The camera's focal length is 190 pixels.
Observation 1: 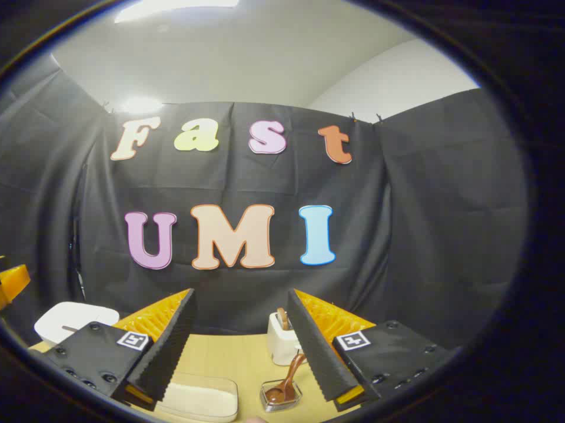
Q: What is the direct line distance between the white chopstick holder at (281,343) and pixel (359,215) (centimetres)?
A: around 82.1 cm
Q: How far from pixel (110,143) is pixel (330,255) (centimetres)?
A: around 137.2 cm
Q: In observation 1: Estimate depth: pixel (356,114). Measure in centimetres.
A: around 166.3 cm
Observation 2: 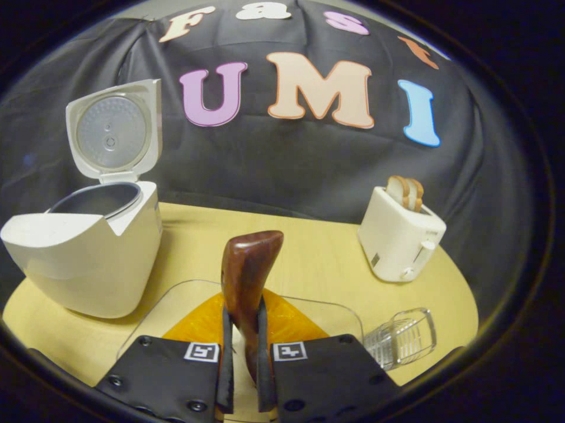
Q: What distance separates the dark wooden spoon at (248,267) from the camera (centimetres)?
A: around 8.3 cm
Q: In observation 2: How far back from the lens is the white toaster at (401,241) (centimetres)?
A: around 32.1 cm
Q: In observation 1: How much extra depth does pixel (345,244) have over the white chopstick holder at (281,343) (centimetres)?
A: around 50.3 cm
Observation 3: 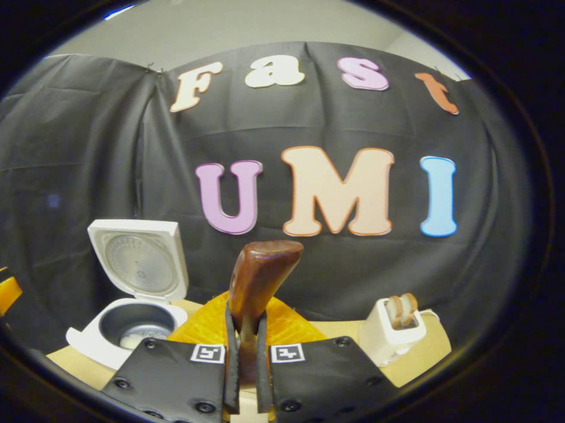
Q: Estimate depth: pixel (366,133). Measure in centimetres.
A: around 56.3 cm
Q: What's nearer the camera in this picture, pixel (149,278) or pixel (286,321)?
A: pixel (286,321)
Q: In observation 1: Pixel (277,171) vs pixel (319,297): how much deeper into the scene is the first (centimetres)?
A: around 14.1 cm
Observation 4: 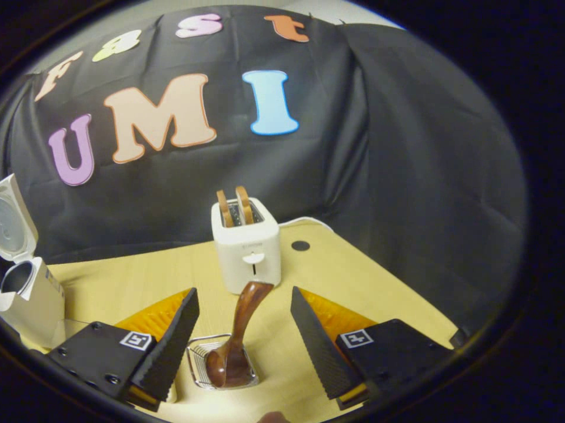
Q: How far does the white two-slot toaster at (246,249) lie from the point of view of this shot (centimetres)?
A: around 31.7 cm
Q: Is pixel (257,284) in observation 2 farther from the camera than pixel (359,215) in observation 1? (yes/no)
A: no
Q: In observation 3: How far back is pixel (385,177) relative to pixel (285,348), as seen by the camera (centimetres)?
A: around 51.2 cm
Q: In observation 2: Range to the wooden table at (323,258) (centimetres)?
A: around 42.3 cm
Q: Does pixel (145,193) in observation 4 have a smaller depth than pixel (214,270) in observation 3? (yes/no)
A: yes
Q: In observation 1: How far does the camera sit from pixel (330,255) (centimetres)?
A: around 88.7 cm
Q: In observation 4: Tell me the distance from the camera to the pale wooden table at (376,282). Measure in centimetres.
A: around 39.4 cm
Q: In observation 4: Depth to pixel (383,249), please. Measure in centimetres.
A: around 80.3 cm
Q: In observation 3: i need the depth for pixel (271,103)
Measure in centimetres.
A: around 56.4 cm
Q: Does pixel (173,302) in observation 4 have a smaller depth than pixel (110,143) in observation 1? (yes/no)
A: yes
